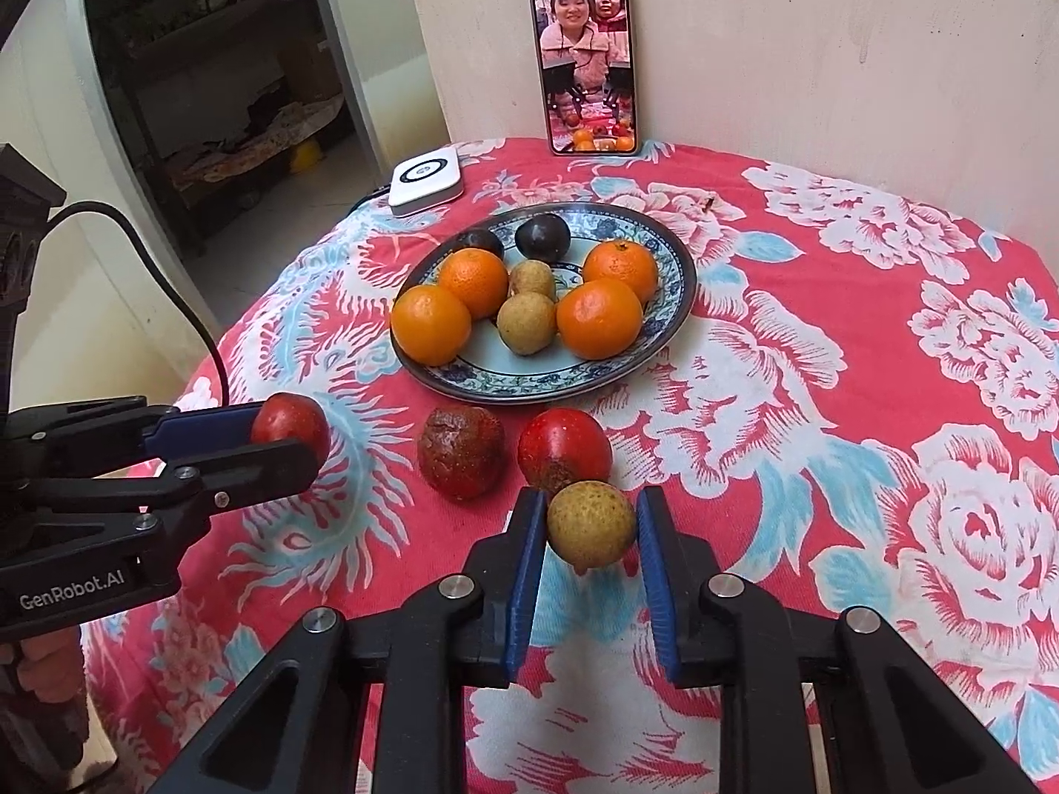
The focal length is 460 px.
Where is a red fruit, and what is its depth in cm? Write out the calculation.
Pixel: (565, 448)
Endpoints: (517, 460), (607, 438)
Size in the image = sqrt((607 - 517)^2 + (460 - 438)^2) = 93 px
True size: about 3.0 cm
Depth = focal length * true size / size in the image = 460 * 3.0 / 93 = 14.8 cm
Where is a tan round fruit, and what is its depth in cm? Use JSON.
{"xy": [591, 515], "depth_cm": 11.1}
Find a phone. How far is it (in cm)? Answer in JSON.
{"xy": [582, 7], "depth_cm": 24.9}
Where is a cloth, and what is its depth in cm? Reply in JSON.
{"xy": [871, 408], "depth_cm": 16.4}
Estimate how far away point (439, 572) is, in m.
0.14
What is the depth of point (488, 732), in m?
0.10
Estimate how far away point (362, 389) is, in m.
0.20
